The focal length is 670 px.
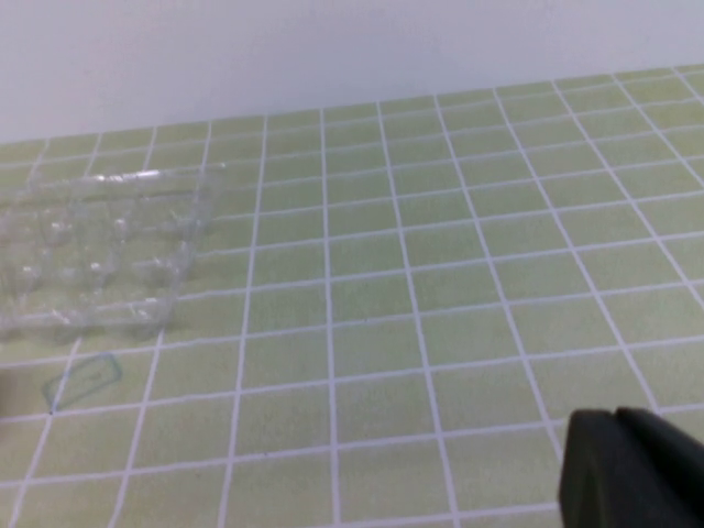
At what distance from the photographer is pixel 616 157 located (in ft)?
1.450

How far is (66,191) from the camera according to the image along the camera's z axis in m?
0.488

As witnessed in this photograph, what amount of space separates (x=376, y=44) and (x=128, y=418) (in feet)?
1.094

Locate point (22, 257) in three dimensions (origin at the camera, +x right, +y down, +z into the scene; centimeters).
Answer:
(-21.0, -1.3, 43.3)

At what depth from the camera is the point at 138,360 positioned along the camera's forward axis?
355 millimetres

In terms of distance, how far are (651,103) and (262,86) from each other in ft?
0.959

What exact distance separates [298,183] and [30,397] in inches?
8.55

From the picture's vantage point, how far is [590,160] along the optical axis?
1.457 ft

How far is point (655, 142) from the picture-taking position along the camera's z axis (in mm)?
450

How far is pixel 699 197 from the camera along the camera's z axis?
1.319ft

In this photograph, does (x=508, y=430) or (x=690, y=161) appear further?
(x=690, y=161)

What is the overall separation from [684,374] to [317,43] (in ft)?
1.147

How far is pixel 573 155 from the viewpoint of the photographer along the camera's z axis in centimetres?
45.0

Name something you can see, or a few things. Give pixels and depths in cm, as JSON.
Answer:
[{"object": "tray", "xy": [94, 259], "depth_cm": 42.4}]

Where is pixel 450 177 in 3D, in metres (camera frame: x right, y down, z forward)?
(0.067, -0.068, 0.448)

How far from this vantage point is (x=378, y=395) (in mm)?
318

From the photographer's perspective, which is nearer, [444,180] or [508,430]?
[508,430]

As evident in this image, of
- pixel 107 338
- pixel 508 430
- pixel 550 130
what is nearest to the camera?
pixel 508 430
